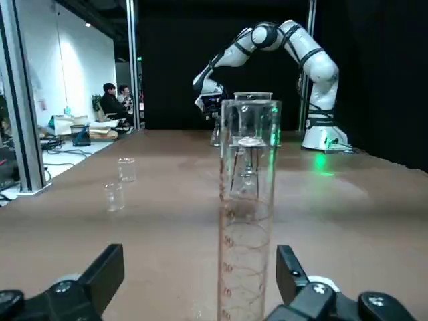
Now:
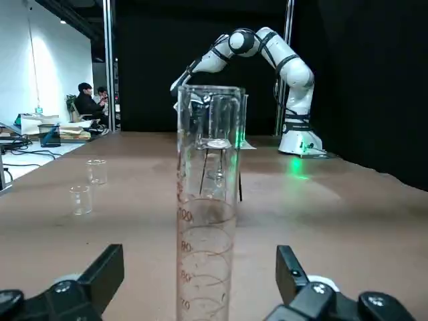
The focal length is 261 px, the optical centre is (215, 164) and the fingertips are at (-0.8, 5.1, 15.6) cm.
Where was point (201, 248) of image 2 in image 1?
[241, 243]
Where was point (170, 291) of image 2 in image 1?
[209, 282]
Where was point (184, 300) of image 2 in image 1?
[226, 288]
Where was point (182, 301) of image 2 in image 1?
[224, 289]
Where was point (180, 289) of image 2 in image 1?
[222, 278]
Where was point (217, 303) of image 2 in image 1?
[255, 292]
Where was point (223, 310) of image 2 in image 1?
[260, 298]
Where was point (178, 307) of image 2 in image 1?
[220, 294]
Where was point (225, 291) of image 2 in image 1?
[262, 282]
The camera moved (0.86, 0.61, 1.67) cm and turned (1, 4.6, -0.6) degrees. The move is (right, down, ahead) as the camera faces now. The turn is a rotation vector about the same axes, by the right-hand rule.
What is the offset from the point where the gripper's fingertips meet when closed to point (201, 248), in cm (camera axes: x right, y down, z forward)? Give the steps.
Same point in image 1: (241, 243)
Lens distortion: small
Corrected for the turn = (241, 243) rotated by (-1, -4.6, 0.6) degrees = (219, 248)
Shift in x = 219 - 201 = 18 px
Pixels from centre = 219 - 215 = 4 px
Depth = (focal length * move right - pixels from centre * move ahead) / shift = (261 * 0.86 - 4 * 1.67) / 18 = (224.46 - 6.68) / 18 = 217.78 / 18 = 12.1 cm
Right of the camera = (x - centre x) * depth / focal length = (201 - 215) * 12.1 / 261 = -0.6 cm
Down from the camera = (y - centre y) * depth / focal length = (248 - 164) * 12.1 / 261 = 3.9 cm
Offset = (right, down, depth) - fingertips = (-0.6, 3.9, 12.1) - (-0.8, 5.1, 15.6) = (0.2, -1.2, -3.5) cm
Between the fingers? maybe
